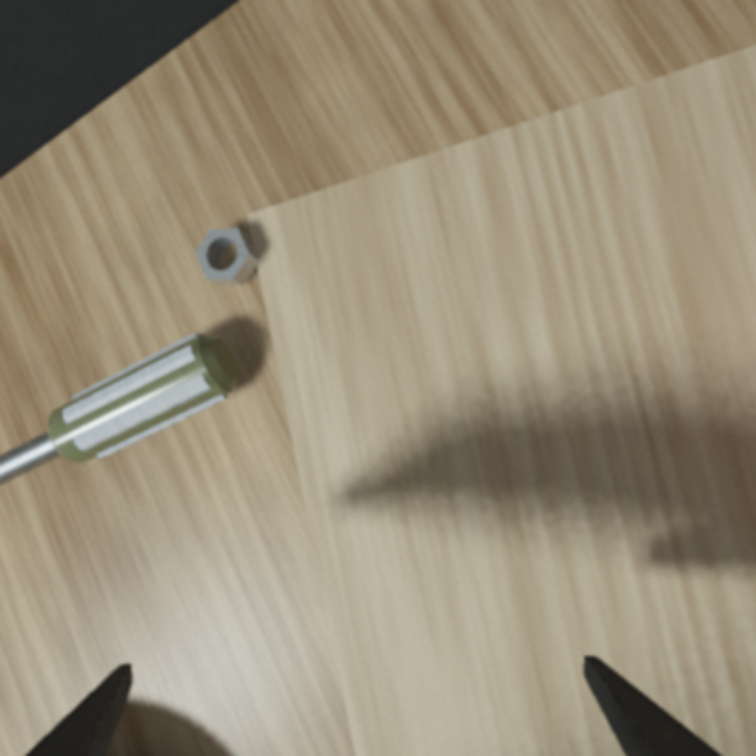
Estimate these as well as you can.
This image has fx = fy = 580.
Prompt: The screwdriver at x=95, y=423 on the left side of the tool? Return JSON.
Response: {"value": true}

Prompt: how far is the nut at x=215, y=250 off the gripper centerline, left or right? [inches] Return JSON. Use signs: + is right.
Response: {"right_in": -1.7}

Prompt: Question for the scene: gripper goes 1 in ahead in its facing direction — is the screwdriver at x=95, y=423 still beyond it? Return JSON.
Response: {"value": true}

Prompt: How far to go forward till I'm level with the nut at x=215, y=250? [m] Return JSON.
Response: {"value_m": 0.089}

